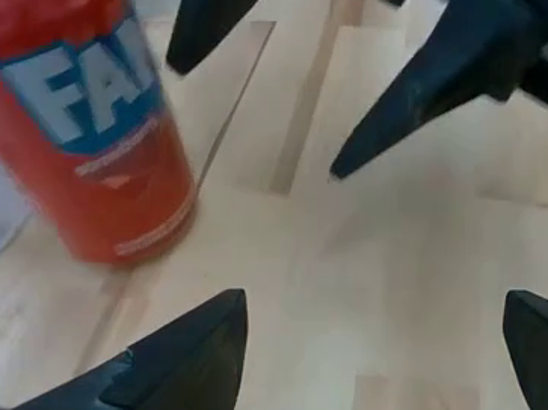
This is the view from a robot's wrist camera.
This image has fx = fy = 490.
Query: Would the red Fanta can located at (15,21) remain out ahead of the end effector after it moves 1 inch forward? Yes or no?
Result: yes
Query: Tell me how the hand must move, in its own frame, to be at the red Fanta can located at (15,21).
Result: left: 99 mm, up: 63 mm, forward: 49 mm
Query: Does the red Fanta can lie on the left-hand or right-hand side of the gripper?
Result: left
